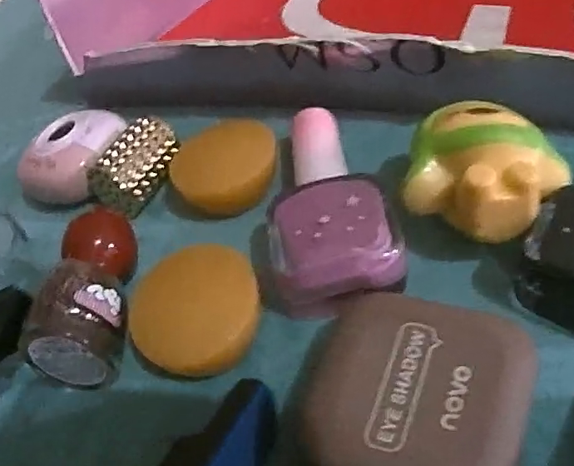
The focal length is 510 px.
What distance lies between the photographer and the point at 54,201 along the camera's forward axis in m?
0.20

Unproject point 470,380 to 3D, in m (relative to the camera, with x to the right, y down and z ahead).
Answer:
(0.037, 0.031, 0.097)

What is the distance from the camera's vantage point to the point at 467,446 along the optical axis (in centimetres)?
8.9

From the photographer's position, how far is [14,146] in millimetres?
254

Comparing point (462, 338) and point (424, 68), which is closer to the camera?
point (462, 338)

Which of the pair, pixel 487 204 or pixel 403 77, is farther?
pixel 403 77

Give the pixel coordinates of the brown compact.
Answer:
(420,415)

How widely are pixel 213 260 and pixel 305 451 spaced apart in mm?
58

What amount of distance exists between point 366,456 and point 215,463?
30 mm

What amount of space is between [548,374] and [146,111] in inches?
8.00

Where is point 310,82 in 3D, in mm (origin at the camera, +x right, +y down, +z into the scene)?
(7, -56, 185)

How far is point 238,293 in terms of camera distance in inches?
5.09

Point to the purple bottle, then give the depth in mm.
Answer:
[337,249], 129 mm

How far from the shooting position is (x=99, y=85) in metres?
0.23

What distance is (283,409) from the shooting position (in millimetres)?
123

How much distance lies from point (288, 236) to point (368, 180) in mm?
28

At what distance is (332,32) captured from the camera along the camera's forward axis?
0.25 m

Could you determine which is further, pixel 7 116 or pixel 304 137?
pixel 7 116

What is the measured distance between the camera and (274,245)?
138mm
